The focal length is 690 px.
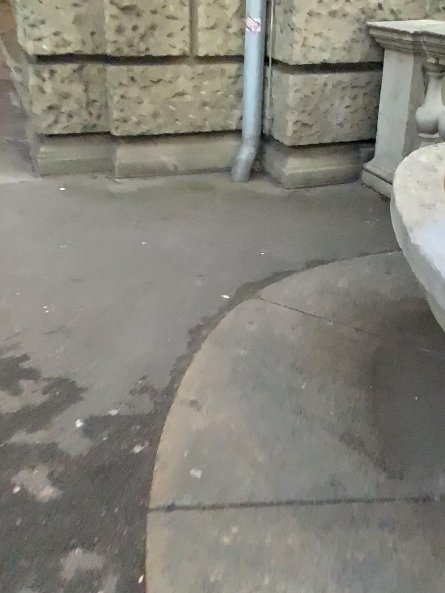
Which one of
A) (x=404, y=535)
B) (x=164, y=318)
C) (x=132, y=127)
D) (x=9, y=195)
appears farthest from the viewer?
(x=132, y=127)

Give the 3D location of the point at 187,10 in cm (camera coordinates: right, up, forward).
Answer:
(-23, 186, 441)

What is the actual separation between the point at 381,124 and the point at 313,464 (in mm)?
2903

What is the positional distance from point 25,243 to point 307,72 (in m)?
2.07

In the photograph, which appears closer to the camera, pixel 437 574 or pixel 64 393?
pixel 437 574

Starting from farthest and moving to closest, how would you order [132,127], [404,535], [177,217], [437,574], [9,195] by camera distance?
1. [132,127]
2. [9,195]
3. [177,217]
4. [404,535]
5. [437,574]

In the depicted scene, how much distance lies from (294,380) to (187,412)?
42 cm

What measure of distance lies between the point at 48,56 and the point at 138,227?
1.44 m

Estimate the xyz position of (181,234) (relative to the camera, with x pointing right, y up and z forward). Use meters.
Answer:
(-0.23, 0.35, 3.81)

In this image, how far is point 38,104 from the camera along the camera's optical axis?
15.1 feet

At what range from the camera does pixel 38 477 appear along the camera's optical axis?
6.84ft

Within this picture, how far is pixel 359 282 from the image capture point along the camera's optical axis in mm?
3261

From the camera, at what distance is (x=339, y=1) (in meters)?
4.20

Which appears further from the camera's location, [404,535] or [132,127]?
[132,127]

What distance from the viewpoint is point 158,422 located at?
232 centimetres

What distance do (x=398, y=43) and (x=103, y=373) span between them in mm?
2816

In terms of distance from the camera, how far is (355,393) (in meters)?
2.45

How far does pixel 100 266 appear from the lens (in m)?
3.42

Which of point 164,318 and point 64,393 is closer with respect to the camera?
point 64,393

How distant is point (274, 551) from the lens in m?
1.82

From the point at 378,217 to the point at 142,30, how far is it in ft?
6.39

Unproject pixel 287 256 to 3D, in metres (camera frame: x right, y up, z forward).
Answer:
(0.34, 0.20, 3.53)

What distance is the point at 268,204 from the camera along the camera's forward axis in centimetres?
425
